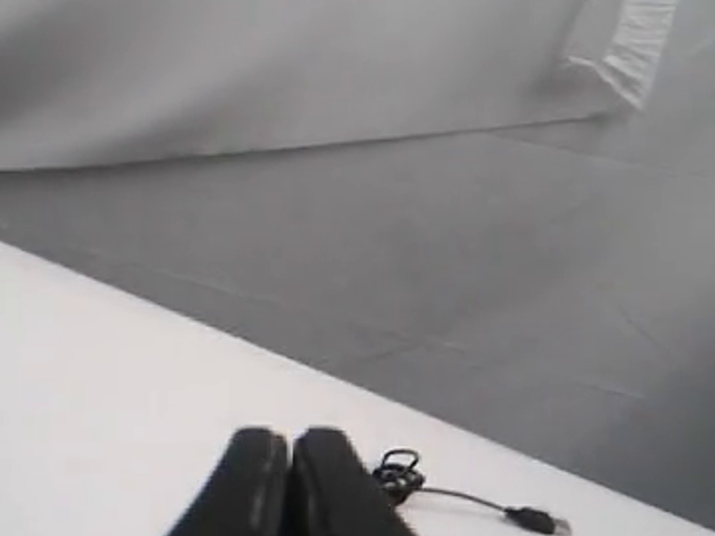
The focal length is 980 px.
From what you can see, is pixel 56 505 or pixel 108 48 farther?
pixel 108 48

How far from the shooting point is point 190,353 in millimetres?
673

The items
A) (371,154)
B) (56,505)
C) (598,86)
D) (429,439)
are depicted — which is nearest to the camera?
(56,505)

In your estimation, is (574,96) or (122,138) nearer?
(574,96)

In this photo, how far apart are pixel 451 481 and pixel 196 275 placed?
0.605 metres

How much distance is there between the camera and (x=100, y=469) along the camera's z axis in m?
0.522

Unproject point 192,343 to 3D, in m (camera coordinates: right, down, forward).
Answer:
(-0.117, 0.054, 0.689)

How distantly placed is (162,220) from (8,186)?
0.673 feet

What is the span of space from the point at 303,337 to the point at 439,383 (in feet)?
0.545

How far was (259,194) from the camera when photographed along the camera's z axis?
111.1 cm

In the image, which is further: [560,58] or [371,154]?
[371,154]

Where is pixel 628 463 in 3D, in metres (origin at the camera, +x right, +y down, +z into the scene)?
(0.294, 0.214, 1.106)

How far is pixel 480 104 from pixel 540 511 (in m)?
0.505

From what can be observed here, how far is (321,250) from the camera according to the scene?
111.7cm

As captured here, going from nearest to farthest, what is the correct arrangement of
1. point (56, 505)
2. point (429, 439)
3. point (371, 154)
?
point (56, 505), point (429, 439), point (371, 154)

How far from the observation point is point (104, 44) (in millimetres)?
1071

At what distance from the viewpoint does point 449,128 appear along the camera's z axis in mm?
1026

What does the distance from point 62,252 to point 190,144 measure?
24.0 centimetres

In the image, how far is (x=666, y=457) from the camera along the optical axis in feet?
3.589

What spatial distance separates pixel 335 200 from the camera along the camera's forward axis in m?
1.093

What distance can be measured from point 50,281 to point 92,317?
0.184 feet

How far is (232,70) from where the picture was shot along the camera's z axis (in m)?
1.050

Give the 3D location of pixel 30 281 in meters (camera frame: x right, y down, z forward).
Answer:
(-0.238, 0.010, 0.699)
